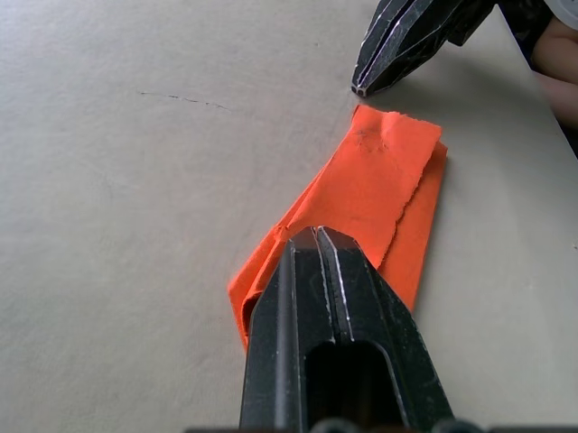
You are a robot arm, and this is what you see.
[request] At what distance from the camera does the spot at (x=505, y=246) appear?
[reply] 134mm.
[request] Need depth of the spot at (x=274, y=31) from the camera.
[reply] 177mm.
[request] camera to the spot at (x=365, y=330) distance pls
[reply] 58mm.
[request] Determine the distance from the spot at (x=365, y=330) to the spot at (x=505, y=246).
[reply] 103mm.
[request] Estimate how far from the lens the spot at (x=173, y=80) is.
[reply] 142mm.
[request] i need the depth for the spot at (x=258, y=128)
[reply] 138mm.
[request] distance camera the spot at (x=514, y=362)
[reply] 107mm.
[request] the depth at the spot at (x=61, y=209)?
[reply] 101mm.
